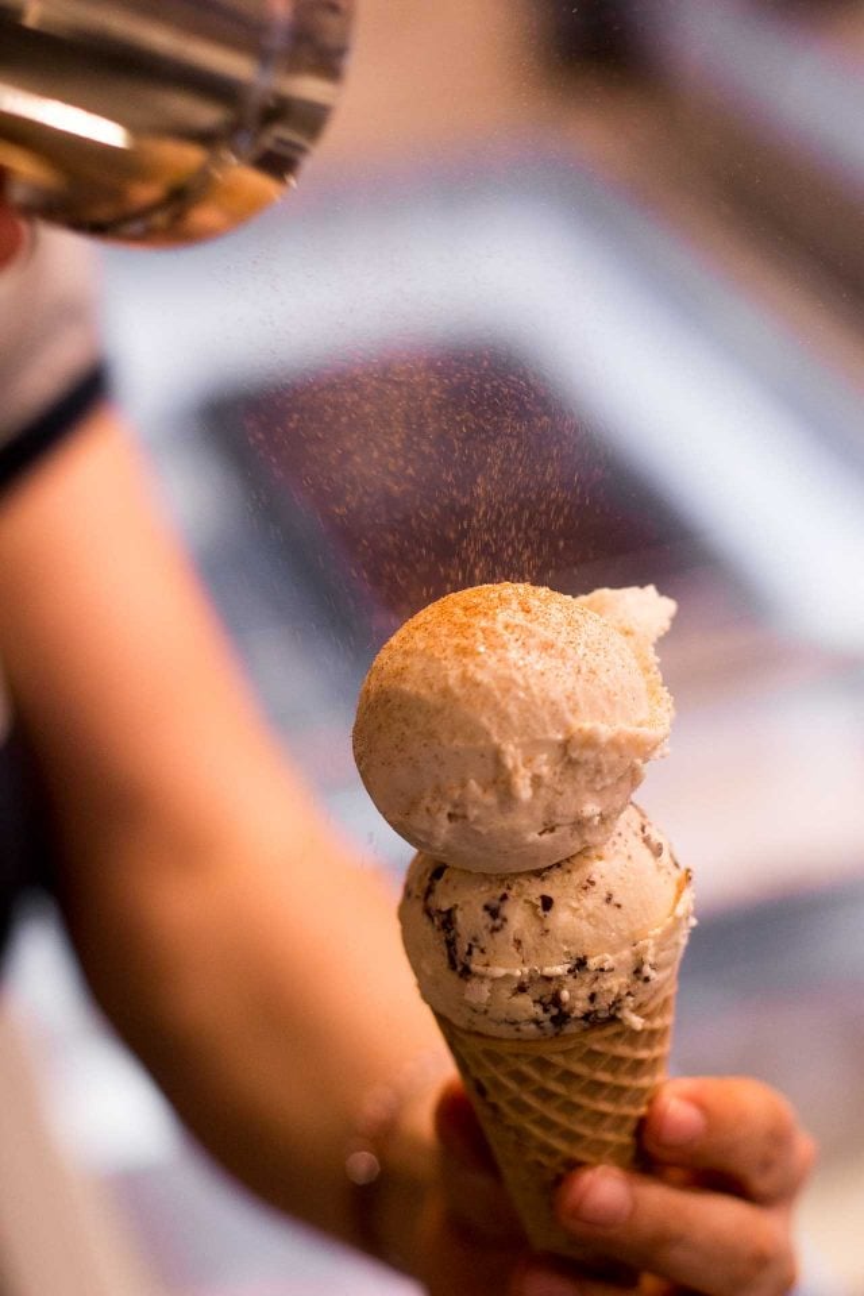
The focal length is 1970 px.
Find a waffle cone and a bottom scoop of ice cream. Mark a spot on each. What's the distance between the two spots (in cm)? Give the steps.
Waffle cone: pixel (562, 1103), depth ≈ 40.3 cm
Bottom scoop of ice cream: pixel (548, 936), depth ≈ 37.0 cm
Difference in the image plane ≈ 4.0 cm
Depth difference = 40.3 - 37.0 = 3.3 cm
Total distance = √(difference in the image plane² + depth difference²) = √(4.0² + 3.3²) = 5.2 cm
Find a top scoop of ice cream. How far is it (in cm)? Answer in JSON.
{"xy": [513, 722], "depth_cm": 35.4}
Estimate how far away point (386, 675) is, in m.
0.364
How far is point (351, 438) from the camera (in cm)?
36.8
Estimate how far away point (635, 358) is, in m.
0.383
